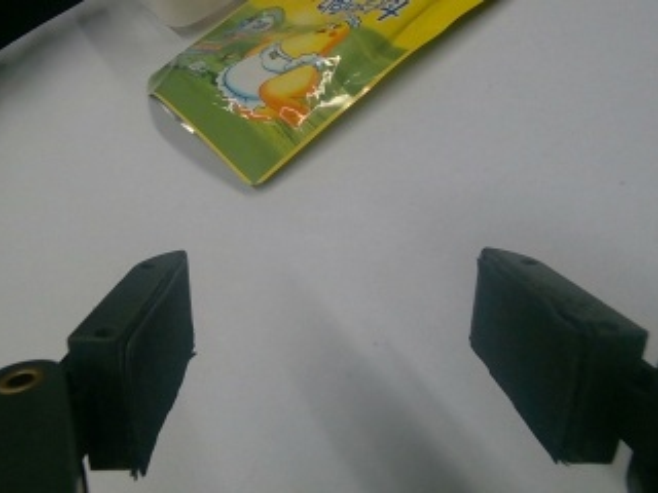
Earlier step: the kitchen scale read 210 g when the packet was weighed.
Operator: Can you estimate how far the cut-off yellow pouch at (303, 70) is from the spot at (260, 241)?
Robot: 8.9 centimetres
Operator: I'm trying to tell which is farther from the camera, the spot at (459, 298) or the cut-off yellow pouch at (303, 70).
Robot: The cut-off yellow pouch at (303, 70)
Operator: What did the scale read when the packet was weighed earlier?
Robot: The scale read 210 g.
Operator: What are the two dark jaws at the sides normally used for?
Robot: Gripping objects
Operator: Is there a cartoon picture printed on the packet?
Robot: Yes, there is a cartoon picture printed on it.
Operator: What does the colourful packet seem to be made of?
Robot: Shiny plastic film
